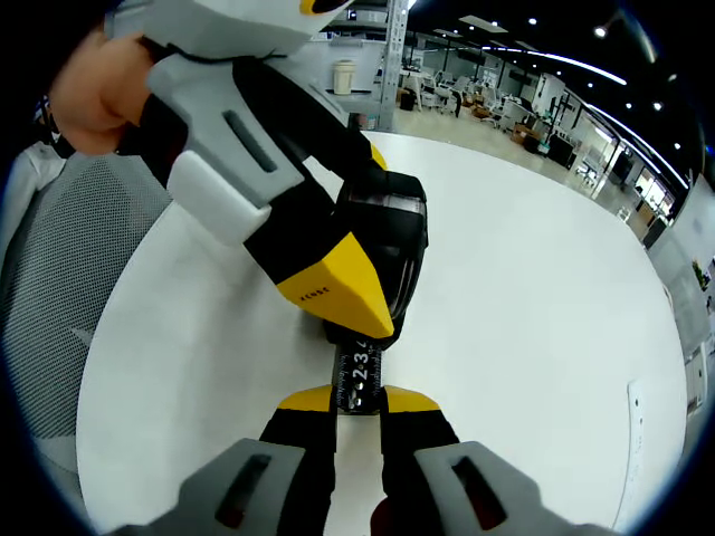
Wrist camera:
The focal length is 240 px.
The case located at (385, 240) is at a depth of 4 inches.
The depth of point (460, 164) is 13 inches.
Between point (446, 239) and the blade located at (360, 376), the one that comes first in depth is the blade located at (360, 376).
